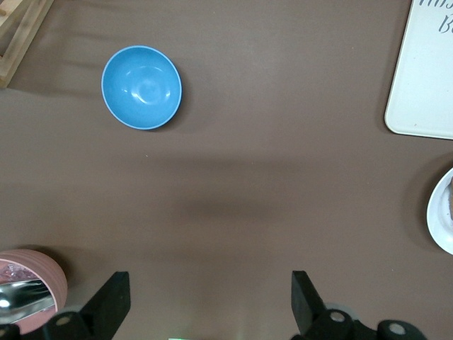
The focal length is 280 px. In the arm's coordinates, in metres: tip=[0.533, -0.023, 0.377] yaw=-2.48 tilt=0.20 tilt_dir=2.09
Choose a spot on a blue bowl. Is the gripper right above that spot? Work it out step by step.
Blue bowl: at (142, 86)
Where the gripper would land: (228, 150)
Offset right in the picture ≈ -0.150 m
Offset up in the picture ≈ 0.121 m
Picture right, in the arm's axes = (cos(yaw), sin(yaw)) = (cos(-2.48), sin(-2.48)) = (-0.789, -0.614)
Picture up, in the arm's axes = (-sin(yaw), cos(yaw)) = (0.614, -0.789)
Move = offset right * picture right + offset up * picture up = -0.150 * (-0.789, -0.614) + 0.121 * (0.614, -0.789) = (0.193, -0.003) m
Goal = tip + move = (0.533, -0.023) + (0.193, -0.003) = (0.726, -0.026) m
Length of the move = sqrt(0.193^2 + (-0.003)^2) = 0.193 m
Lined up (within 0.02 m)? 0.193 >= 0.02, so no
